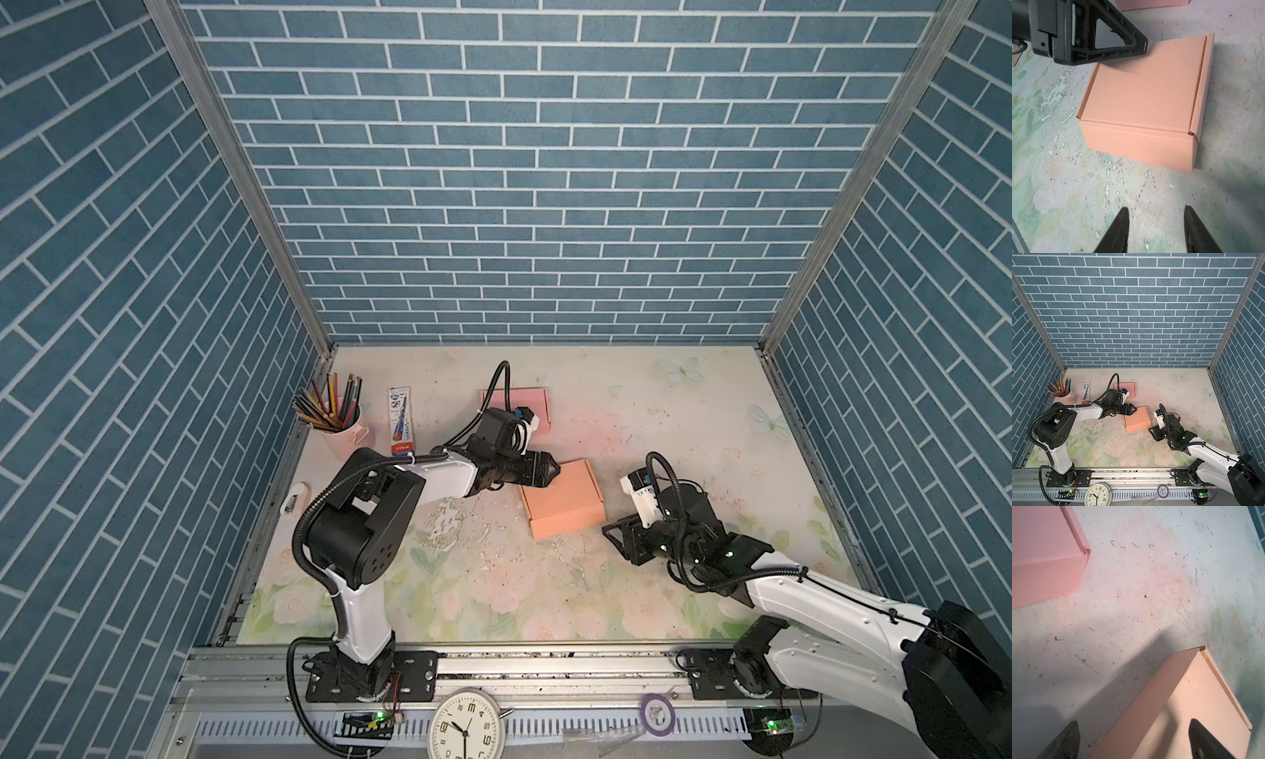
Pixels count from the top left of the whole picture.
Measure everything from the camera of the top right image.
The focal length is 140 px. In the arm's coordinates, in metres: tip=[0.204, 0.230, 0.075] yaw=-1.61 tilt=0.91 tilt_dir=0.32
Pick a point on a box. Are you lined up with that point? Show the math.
Box: at (1145, 103)
Spot straight below the gripper: (1178, 205)
Gap right in the picture ≈ -0.016 m
Gap up in the picture ≈ 0.093 m
Picture right, in the arm's axes = (cos(yaw), sin(yaw)) = (cos(-1.61), sin(-1.61)) = (-0.039, -0.999)
Picture up, in the arm's axes = (-sin(yaw), cos(yaw)) = (0.999, -0.039)
Move = gap right · picture right + gap up · picture up = -0.016 · (-0.039, -0.999) + 0.093 · (0.999, -0.039) = (0.094, 0.012) m
Goal = tip + move = (0.204, 0.230) + (0.094, 0.012) = (0.298, 0.242) m
Length of the move = √(0.094² + 0.012²) = 0.095 m
Lined up (within 0.02 m)? 0.095 ≥ 0.02, so no
